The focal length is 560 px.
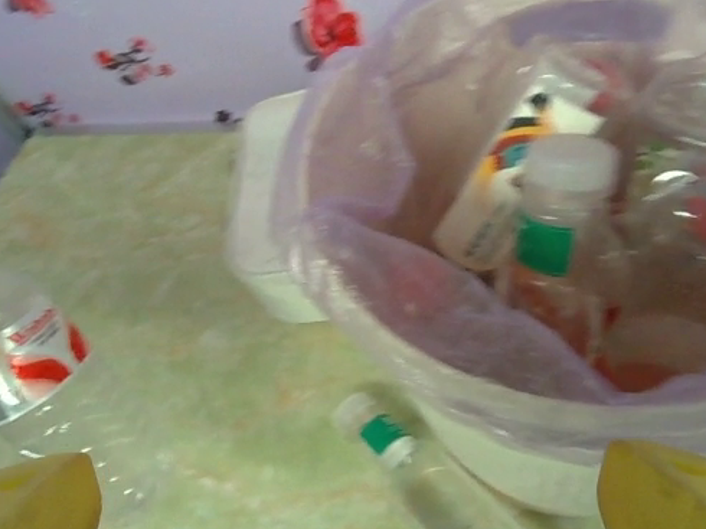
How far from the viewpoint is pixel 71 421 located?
1.121ft

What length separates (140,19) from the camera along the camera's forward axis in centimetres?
69.6

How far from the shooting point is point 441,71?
332 millimetres

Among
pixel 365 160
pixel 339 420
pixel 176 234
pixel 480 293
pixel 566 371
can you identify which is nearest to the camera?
pixel 566 371

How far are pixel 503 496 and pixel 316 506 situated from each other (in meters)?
0.158

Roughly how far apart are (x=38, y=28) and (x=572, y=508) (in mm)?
845

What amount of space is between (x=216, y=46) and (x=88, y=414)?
51.6 cm

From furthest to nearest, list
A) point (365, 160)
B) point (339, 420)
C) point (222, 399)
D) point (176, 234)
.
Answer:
point (176, 234), point (222, 399), point (339, 420), point (365, 160)

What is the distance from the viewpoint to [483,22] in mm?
326

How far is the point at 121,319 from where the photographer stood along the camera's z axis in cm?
63.9

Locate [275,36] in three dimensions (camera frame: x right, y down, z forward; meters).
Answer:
(-0.094, -0.276, 0.672)

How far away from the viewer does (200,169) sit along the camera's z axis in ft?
2.450

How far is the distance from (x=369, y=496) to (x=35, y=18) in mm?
739

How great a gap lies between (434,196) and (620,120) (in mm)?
111

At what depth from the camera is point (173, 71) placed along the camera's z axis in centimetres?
76.0

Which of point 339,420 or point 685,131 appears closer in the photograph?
point 685,131

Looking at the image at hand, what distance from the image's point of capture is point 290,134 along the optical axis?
291mm

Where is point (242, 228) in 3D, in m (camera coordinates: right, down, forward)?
(-0.108, -0.035, 0.546)

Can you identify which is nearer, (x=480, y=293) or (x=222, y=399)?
(x=480, y=293)

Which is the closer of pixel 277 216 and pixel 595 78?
pixel 277 216

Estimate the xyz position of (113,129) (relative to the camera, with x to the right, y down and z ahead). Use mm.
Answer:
(-376, -212, 862)

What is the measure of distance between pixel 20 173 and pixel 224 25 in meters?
0.425

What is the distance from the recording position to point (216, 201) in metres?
0.706
